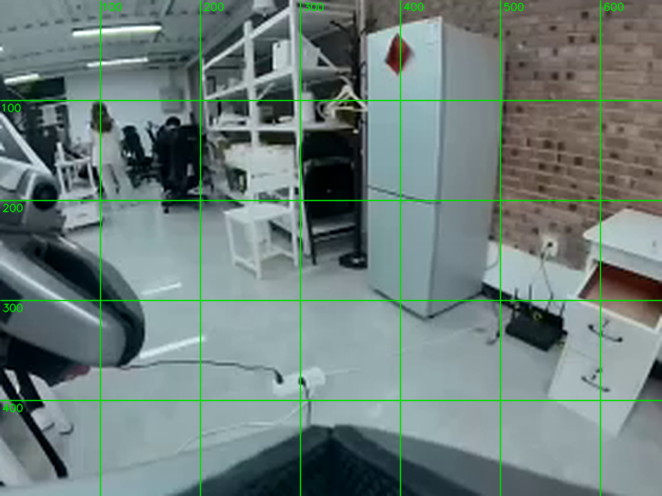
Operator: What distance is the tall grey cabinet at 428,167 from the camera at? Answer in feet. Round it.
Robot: 6
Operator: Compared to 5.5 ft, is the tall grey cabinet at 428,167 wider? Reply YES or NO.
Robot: NO.
